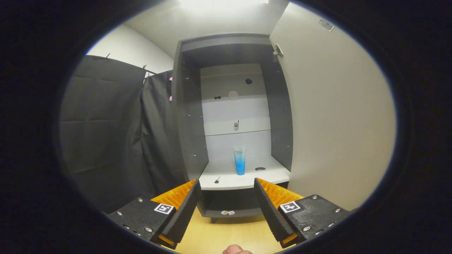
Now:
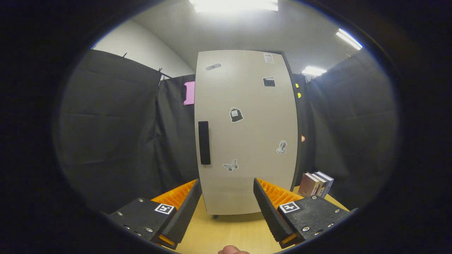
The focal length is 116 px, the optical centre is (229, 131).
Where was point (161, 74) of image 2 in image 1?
[146, 71]
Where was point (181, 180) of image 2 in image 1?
[174, 181]
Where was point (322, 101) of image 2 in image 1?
hidden
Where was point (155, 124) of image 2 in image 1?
[141, 123]
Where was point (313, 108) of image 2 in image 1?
hidden
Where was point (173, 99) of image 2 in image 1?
[159, 96]
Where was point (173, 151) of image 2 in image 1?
[162, 152]
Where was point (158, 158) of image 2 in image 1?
[148, 160]
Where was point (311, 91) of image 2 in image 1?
hidden
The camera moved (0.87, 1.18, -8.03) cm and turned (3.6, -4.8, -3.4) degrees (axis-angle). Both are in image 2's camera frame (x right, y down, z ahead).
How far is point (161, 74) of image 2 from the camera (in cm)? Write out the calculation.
Same point in image 1: (146, 71)
Lens distortion: too large to triangulate
Estimated depth ≈ 107.7 cm
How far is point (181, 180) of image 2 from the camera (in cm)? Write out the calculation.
Same point in image 1: (174, 181)
Lens distortion: too large to triangulate
Estimated depth ≈ 94.9 cm
